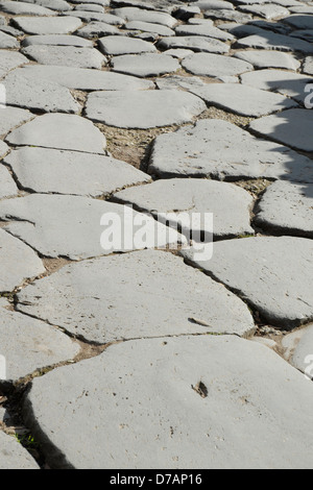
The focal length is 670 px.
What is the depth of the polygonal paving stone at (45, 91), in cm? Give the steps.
Edge pixels: (3, 85), (80, 105)
Actual span ≈ 40.0 cm
Span in the image = √((80 - 3)² + (105 - 85)²) = 80 px
Distance = focal length × actual span / span in the image = 670 × 40.0 / 80 = 335.0 cm
